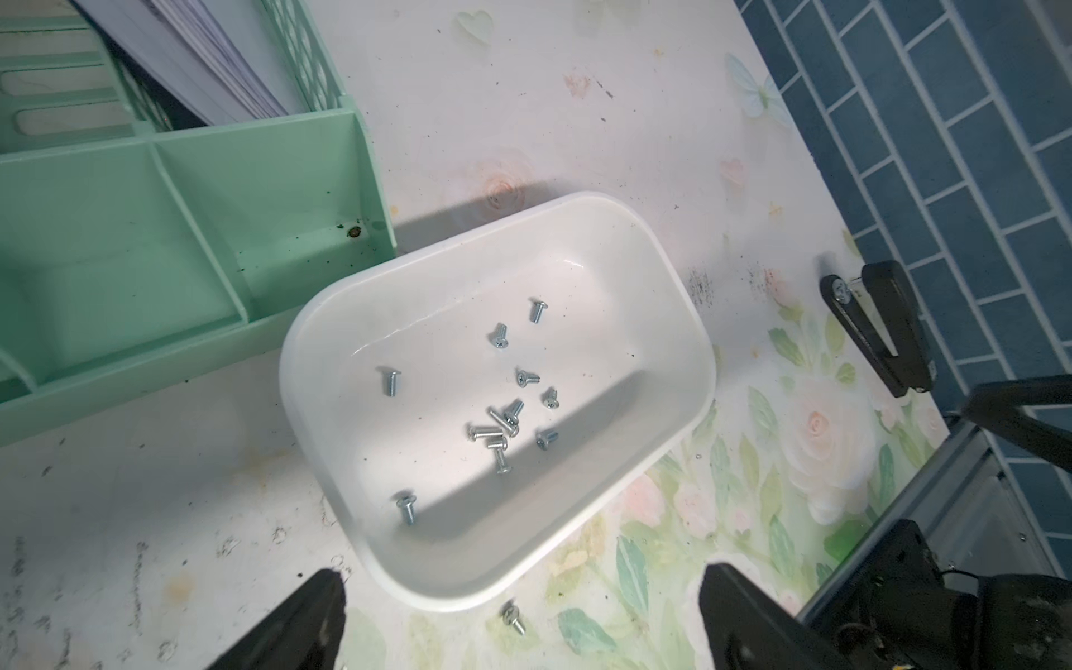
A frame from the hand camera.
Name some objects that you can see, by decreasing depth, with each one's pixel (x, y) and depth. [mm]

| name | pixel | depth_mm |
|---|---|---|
| white plastic tray | [461, 405] | 256 |
| green plastic organizer | [148, 261] | 190 |
| white paper stack | [223, 60] | 184 |

